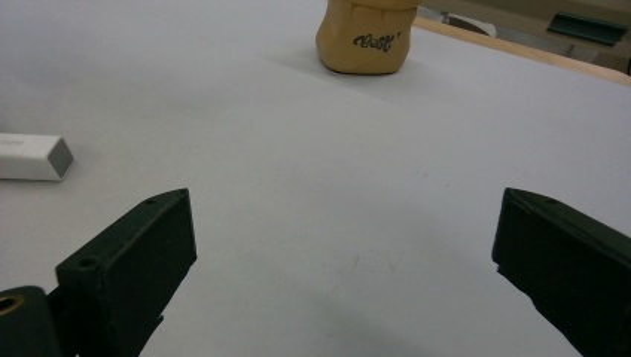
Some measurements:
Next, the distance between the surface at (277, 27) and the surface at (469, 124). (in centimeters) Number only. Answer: 22.0
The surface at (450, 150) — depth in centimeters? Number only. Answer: 22.8
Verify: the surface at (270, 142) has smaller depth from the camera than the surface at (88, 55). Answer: Yes
